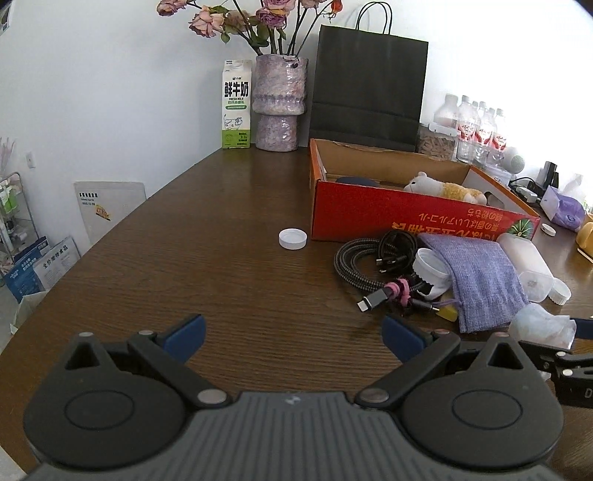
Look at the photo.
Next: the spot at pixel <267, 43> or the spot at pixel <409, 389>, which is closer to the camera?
The spot at pixel <409, 389>.

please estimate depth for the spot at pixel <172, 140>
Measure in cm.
76.9 centimetres.

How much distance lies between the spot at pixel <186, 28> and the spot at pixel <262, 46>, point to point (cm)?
31.4 centimetres.

